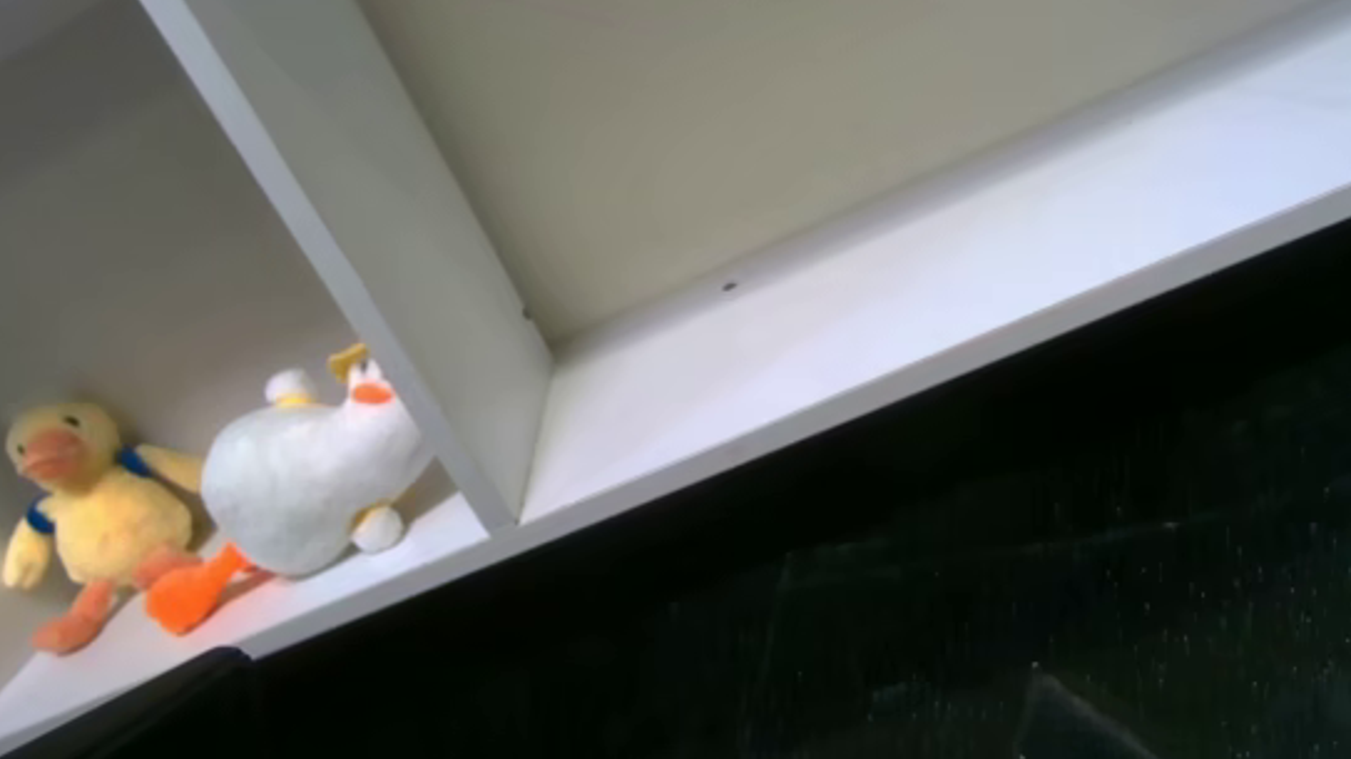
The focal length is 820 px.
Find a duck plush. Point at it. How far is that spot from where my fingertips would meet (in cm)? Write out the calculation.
Where the fingertips would meet: at (651, 671), depth ~ 9.9 cm
Duck plush: at (110, 516), depth ~ 45.4 cm
Forward = object depth - fingertip depth = 45.4 - 9.9 = 35.5 cm
Right of the fingertips ~ -30.2 cm
Down from the fingertips ~ 2.3 cm
Total distance = sqrt(forward**2 + right**2 + down**2) = sqrt(35.5**2 + (-30.2)**2 + 2.3**2) = 46.7 cm
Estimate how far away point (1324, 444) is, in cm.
30.1
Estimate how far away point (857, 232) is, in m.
0.451
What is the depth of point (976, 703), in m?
0.282
